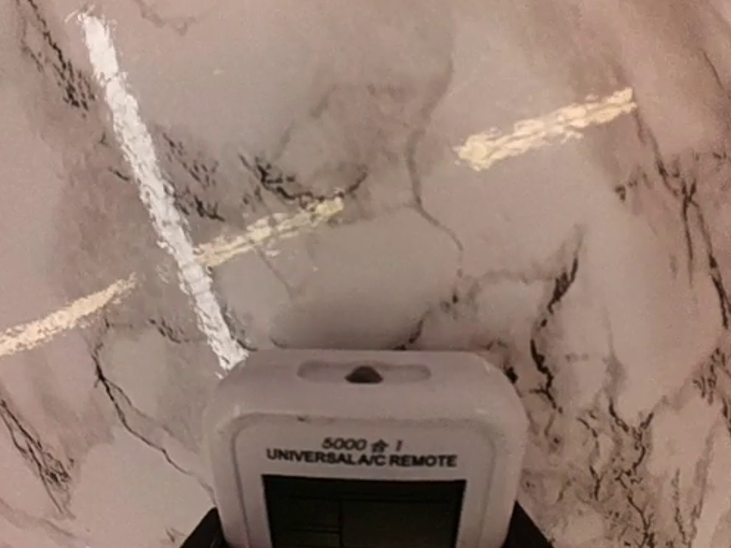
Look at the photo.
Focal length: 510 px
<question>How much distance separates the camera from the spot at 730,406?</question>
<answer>Around 9.2 cm.</answer>
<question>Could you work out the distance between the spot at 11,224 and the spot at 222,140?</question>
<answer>Around 5.4 cm.</answer>
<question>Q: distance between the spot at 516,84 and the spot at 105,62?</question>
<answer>Around 7.6 cm.</answer>
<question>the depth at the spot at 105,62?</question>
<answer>Around 8.2 cm.</answer>
